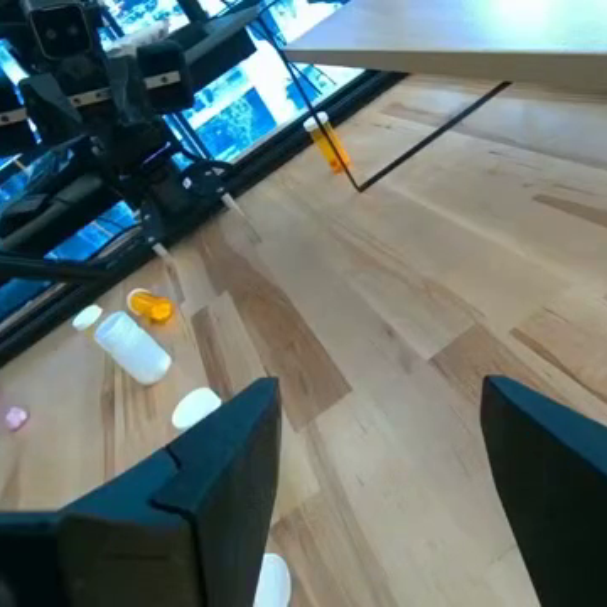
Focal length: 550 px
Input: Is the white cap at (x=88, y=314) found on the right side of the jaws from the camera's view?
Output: No.
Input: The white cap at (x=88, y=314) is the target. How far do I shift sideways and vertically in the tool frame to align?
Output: Left: 23.5 cm / down: 12.5 cm.
